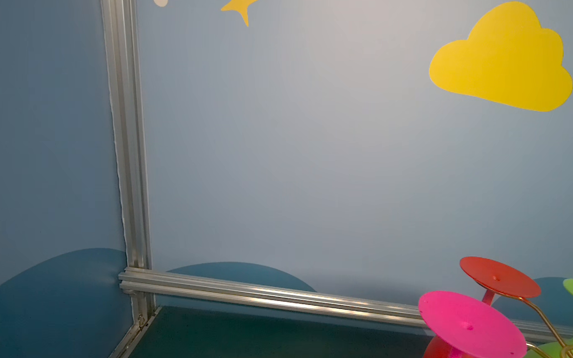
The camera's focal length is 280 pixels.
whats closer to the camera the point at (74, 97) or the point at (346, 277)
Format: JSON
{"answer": "point at (74, 97)"}
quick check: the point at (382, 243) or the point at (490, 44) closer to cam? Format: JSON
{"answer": "point at (490, 44)"}
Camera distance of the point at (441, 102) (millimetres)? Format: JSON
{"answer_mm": 478}
